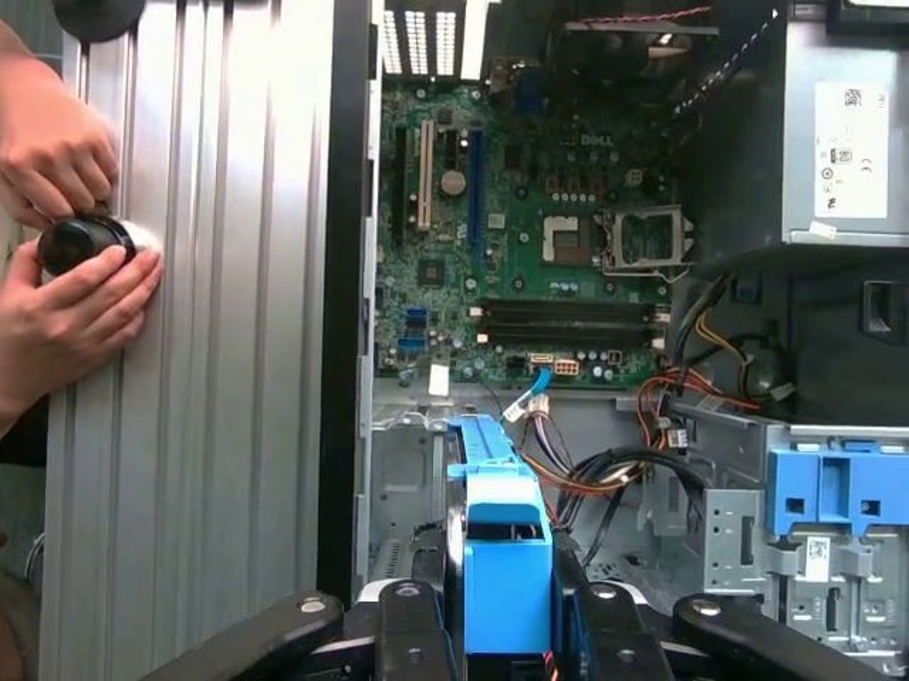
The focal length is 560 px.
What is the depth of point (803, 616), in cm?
32.0
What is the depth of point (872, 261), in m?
0.360
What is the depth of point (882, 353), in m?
0.364
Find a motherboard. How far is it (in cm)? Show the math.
Location: (534, 233)
Edge pixels: (529, 379), (539, 97)
Span in pixels = sqrt((539 - 529)^2 + (379 - 97)^2) = 282 px
True span ≈ 23.0 cm
Distance from the camera = focal length * true span / span in pixels = 560 * 23.0 / 282 = 45.7 cm
